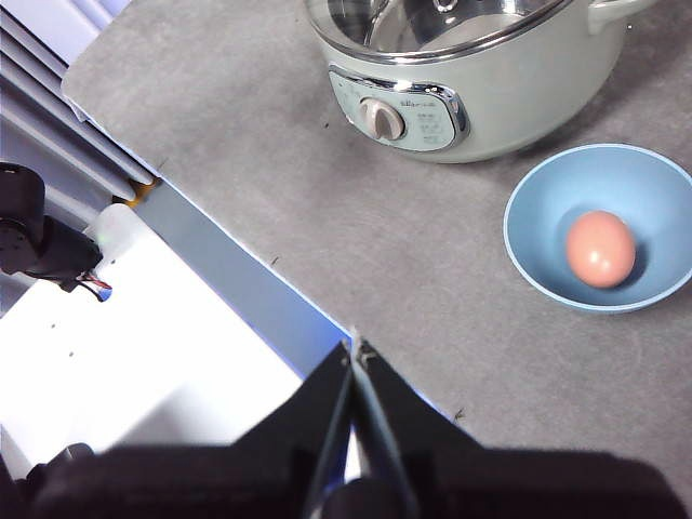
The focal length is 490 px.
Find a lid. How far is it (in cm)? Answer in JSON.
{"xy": [387, 31], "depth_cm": 45.0}
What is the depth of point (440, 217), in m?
0.42
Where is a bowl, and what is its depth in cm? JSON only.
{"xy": [625, 181], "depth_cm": 34.6}
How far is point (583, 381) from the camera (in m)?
0.33
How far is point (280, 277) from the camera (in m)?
0.45
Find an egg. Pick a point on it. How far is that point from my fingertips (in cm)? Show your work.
Where the fingertips would meet: pixel (354, 352), depth ≈ 13.4 cm
Egg: pixel (599, 251), depth ≈ 32.6 cm
Ahead = object depth − fingertip depth = 32.6 − 13.4 = 19.2 cm
Right of the fingertips ≈ 16.3 cm
Down from the fingertips ≈ -3.0 cm
Straight-line distance = √(ahead² + right² + down²) = √(19.2² + 16.3² + (-3.0)²) = 25.4 cm
